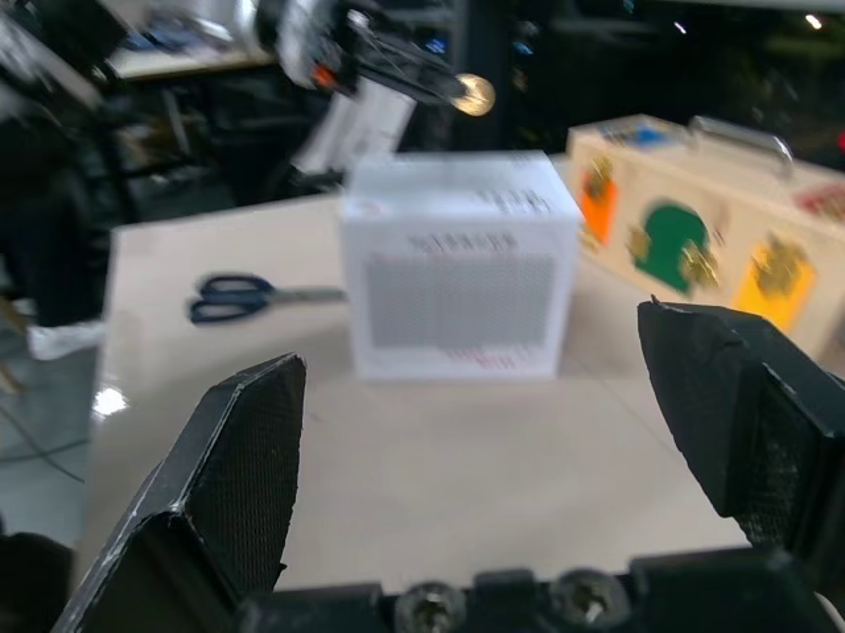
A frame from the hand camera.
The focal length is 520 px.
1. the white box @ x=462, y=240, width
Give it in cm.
15.9 centimetres
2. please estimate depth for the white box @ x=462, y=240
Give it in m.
0.350 metres
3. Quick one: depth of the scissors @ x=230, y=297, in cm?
49.3 centimetres
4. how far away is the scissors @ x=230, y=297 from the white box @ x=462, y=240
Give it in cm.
25.4 centimetres
